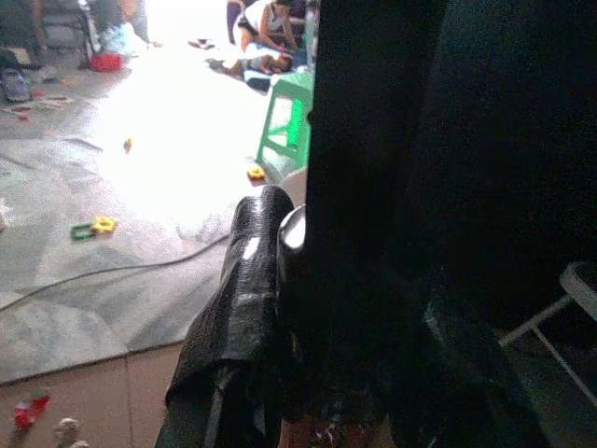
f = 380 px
- Need to know the nearer one: the spot at pixel [133, 374] or the spot at pixel [70, 219].
A. the spot at pixel [133, 374]
B. the spot at pixel [70, 219]
- A. the spot at pixel [133, 374]
- Need to know the nearer one: the spot at pixel [86, 393] or the spot at pixel [147, 264].
A. the spot at pixel [147, 264]
B. the spot at pixel [86, 393]
- B. the spot at pixel [86, 393]
- Need to know the nearer one: the spot at pixel [531, 234] or the spot at pixel [149, 236].
A. the spot at pixel [531, 234]
B. the spot at pixel [149, 236]
- A. the spot at pixel [531, 234]
- Along the viewing direction, how far away is the spot at pixel [74, 347]?
A. 0.50m
B. 0.90m
- B. 0.90m
- What's the 3D distance the spot at pixel [531, 234] to the spot at pixel [74, 347]?
A. 1.14m
B. 2.26m
- A. 1.14m
- Could you tell me how far apart the spot at pixel [86, 393] and the spot at pixel [147, 264] really are?
A. 0.40m
B. 0.23m
- A. 0.40m
